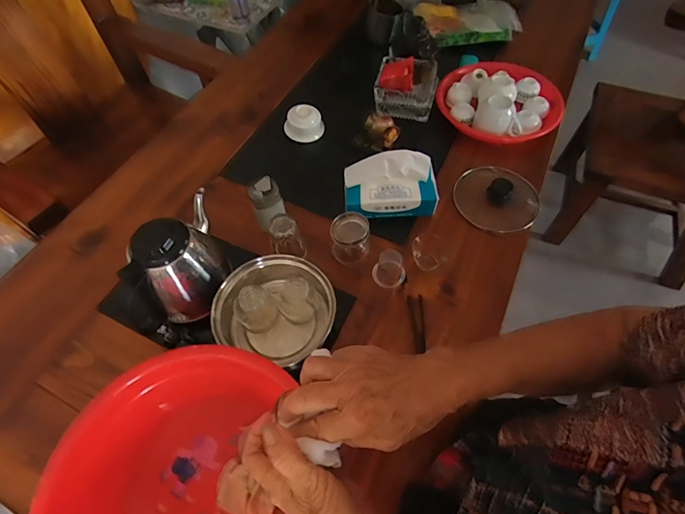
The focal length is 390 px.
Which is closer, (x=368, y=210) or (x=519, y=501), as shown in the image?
(x=519, y=501)

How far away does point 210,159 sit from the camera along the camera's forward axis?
2.523ft

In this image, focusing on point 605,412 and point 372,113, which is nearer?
point 605,412

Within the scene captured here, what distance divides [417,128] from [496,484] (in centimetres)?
70.5

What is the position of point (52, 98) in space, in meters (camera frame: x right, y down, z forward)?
(-0.886, -0.485, 1.186)

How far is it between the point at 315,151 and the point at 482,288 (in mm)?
421

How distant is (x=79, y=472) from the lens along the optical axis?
45.1 cm

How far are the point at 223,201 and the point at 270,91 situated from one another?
0.322 meters

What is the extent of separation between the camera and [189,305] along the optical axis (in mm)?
578

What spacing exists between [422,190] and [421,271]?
0.138 meters

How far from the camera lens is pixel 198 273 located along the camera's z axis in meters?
0.556

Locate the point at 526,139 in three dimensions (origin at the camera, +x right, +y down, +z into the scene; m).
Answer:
(0.358, -0.228, 0.755)

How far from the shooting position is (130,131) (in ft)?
4.596

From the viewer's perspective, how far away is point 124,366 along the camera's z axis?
572 millimetres

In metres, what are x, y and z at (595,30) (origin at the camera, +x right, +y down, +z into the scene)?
(1.320, -1.180, 2.023)

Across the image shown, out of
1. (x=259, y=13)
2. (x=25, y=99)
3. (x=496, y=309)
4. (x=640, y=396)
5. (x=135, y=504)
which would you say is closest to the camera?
(x=640, y=396)

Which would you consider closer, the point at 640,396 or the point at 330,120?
the point at 640,396

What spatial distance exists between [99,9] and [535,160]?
138.2 centimetres

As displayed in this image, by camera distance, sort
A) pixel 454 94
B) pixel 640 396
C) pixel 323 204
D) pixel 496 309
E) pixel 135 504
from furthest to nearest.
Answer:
pixel 454 94
pixel 323 204
pixel 496 309
pixel 135 504
pixel 640 396

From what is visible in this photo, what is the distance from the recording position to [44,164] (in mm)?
1286

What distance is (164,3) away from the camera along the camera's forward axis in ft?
4.787

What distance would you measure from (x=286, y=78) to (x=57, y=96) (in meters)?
0.822

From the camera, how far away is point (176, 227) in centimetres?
52.6
